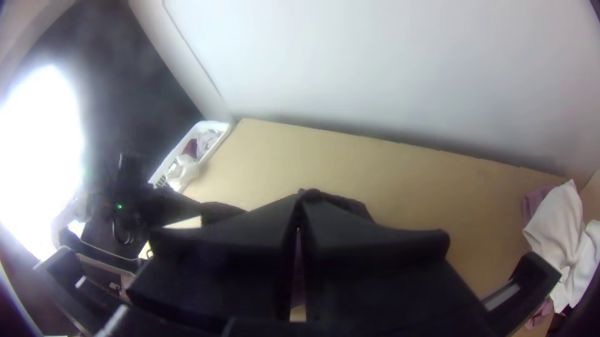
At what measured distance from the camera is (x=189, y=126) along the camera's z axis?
162.0 centimetres

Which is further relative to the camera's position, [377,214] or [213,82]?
[213,82]

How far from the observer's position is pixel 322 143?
2.092 feet

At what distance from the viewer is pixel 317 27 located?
1.747 feet

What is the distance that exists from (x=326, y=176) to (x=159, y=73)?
60.11 inches

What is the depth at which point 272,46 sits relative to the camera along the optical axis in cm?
68.0

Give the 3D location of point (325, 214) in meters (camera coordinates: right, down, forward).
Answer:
(0.008, 0.023, 0.067)

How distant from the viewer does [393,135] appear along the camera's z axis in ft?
2.22

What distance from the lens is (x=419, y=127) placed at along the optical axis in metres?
0.59

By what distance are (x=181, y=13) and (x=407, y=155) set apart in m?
1.11

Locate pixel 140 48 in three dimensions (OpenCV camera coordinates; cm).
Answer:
(-120.0, -70.6, 115.5)

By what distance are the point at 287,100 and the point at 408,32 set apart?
560 millimetres

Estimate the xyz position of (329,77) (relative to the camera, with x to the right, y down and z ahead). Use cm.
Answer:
(9.2, -20.7, 65.4)

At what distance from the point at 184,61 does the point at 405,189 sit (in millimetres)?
1340

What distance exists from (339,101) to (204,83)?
90.7cm

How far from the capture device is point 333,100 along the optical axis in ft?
2.37

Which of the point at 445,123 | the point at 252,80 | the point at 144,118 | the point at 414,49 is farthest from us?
the point at 144,118

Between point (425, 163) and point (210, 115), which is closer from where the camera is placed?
point (425, 163)

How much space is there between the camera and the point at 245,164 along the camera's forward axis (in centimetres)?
70.7

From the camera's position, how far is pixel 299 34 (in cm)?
58.2

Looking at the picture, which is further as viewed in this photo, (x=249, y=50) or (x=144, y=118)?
(x=144, y=118)

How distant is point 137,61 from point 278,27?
1.30 meters

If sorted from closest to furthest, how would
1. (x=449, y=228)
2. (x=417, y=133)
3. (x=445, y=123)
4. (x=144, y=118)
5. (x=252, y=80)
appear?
(x=449, y=228) → (x=445, y=123) → (x=417, y=133) → (x=252, y=80) → (x=144, y=118)
